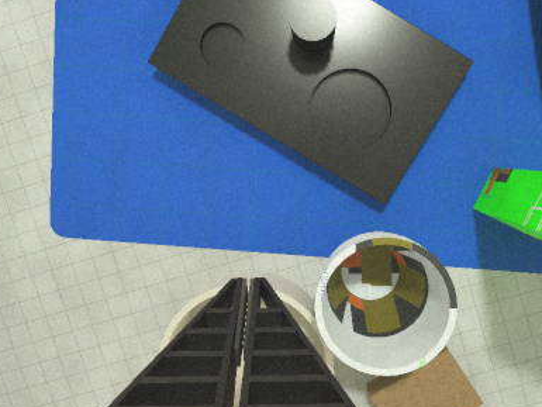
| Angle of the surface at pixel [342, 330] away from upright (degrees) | 7 degrees |
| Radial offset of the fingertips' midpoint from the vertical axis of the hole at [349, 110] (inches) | 3.2 inches |
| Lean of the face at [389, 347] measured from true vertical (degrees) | 6 degrees |
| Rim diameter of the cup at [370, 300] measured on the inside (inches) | 2.7 inches |
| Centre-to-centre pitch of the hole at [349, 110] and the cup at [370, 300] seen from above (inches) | 4.4 inches |
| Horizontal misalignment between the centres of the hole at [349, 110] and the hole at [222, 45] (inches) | 3.6 inches |
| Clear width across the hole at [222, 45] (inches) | 1.2 inches |
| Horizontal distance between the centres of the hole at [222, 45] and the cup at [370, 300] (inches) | 7.1 inches |
